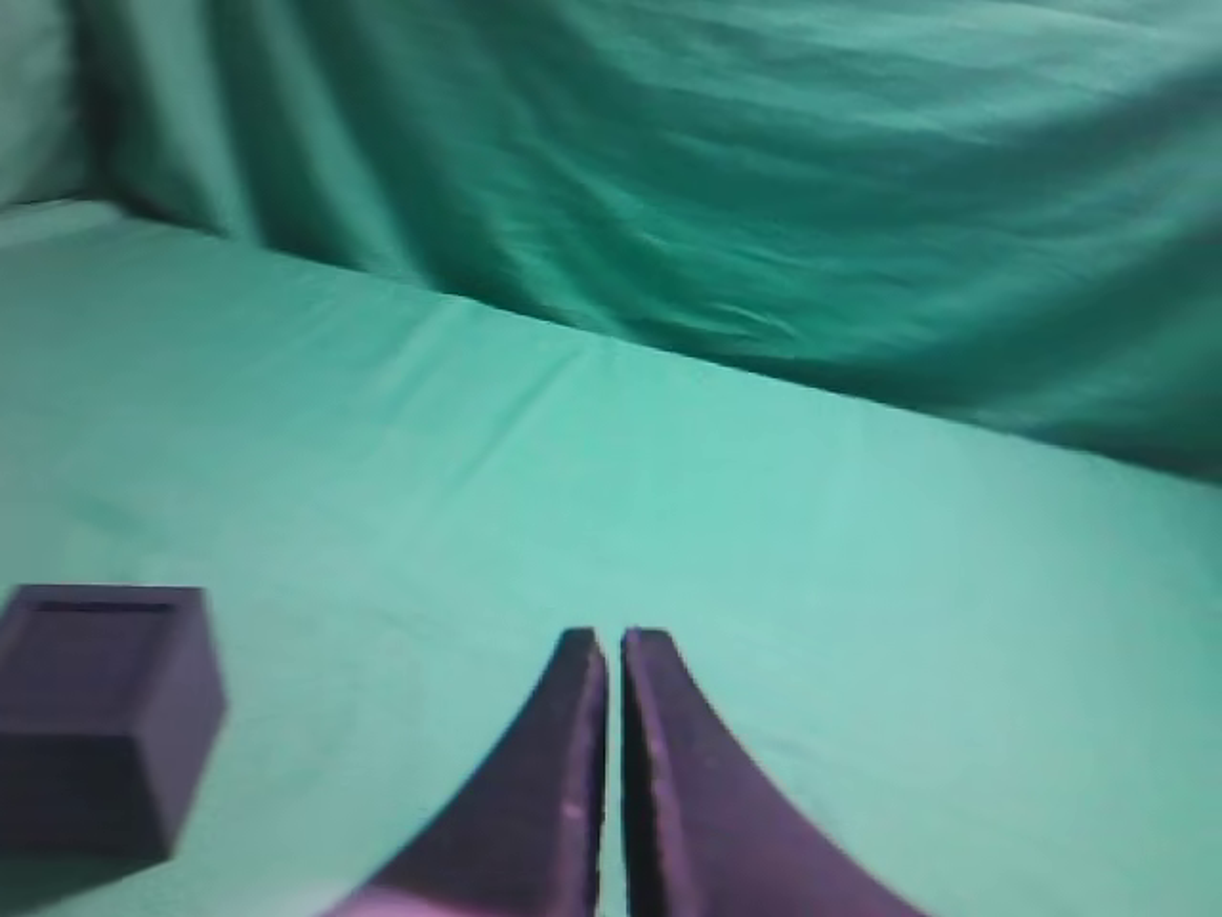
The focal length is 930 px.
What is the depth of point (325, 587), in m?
0.528
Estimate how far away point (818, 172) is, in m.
0.652
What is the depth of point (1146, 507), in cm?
62.2
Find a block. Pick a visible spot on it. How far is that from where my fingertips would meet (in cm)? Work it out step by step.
Where the fingertips would meet: pixel (606, 620), depth ≈ 12.1 cm
Block: pixel (111, 692), depth ≈ 35.8 cm
Forward = object depth − fingertip depth = 35.8 − 12.1 = 23.7 cm
Right of the fingertips ≈ -19.0 cm
Down from the fingertips ≈ 7.6 cm
Distance = √(forward² + right² + down²) = √(23.7² + (-19.0)² + 7.6²) = 31.3 cm
